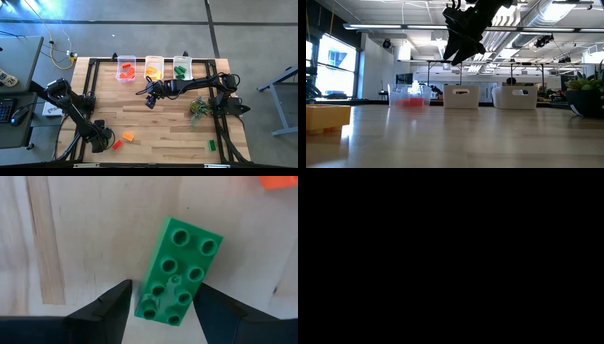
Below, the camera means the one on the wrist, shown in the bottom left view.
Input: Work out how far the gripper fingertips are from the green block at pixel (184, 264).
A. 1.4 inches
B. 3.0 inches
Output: A
